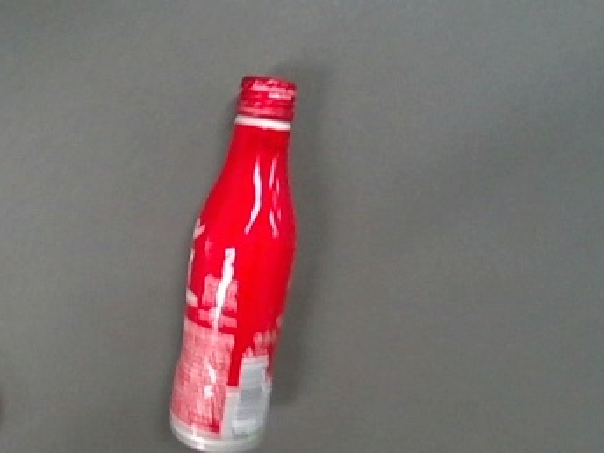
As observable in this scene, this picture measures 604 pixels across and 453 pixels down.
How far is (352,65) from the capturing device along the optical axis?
1.170 ft

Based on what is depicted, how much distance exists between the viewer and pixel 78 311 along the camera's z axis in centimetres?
35.9

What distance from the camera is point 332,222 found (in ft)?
1.21

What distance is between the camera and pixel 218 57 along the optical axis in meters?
0.35

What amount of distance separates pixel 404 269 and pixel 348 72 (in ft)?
0.35

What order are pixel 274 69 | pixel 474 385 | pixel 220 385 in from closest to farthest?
1. pixel 220 385
2. pixel 274 69
3. pixel 474 385

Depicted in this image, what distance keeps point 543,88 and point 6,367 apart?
323 millimetres

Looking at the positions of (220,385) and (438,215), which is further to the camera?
(438,215)

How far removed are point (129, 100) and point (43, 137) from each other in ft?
0.16

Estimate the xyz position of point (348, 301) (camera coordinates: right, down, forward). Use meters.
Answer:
(0.025, 0.042, 0.376)

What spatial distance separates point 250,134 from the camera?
1.023 ft

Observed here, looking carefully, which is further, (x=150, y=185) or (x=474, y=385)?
(x=474, y=385)

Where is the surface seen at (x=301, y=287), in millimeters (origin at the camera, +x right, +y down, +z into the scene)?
(-1, 34, 372)

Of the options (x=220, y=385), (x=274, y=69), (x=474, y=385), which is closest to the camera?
(x=220, y=385)

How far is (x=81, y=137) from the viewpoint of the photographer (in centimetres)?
34.7

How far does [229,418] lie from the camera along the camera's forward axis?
323 mm

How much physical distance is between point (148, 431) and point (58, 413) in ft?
0.17

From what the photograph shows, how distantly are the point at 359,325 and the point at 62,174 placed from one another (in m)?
0.18

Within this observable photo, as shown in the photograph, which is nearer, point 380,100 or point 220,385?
point 220,385

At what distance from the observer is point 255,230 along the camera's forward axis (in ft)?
1.01

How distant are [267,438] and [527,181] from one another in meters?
0.20

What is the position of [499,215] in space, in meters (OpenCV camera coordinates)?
(0.106, -0.005, 0.377)

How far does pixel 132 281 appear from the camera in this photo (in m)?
0.36
